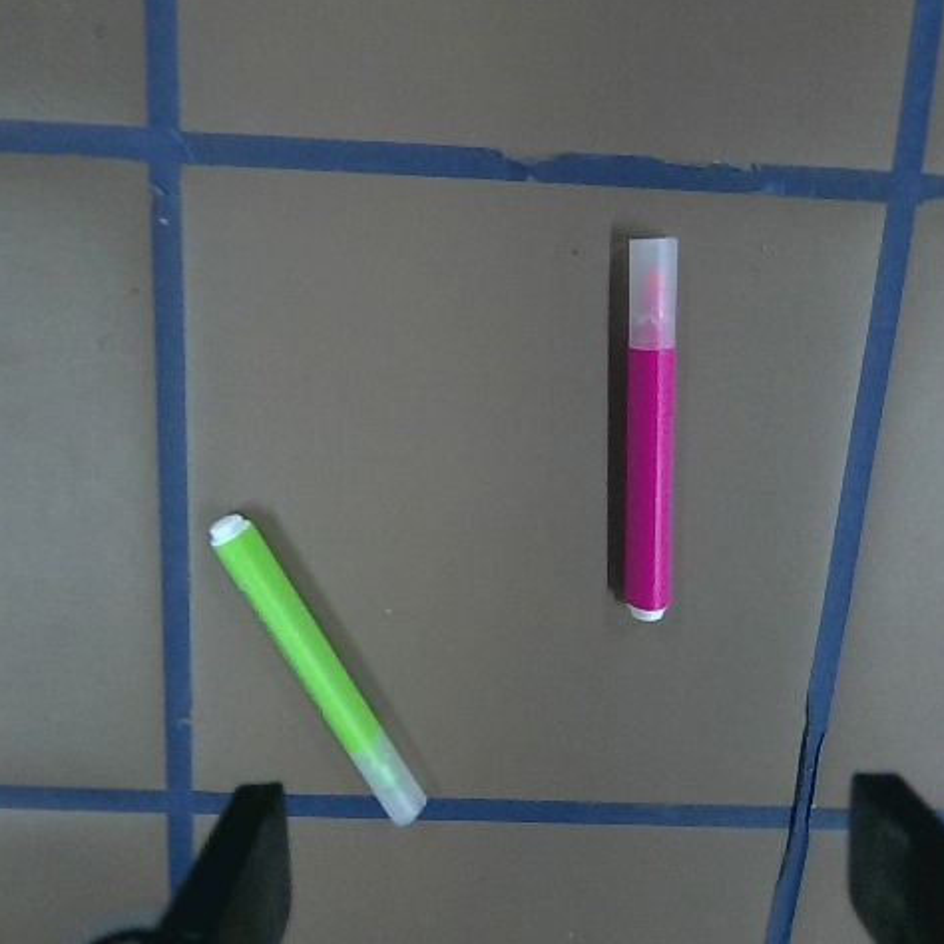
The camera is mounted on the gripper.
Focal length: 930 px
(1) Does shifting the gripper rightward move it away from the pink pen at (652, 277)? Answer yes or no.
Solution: No.
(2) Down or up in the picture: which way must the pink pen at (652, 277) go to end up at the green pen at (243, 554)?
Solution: Down.
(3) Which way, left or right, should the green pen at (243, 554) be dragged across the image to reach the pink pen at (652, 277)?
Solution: Right.
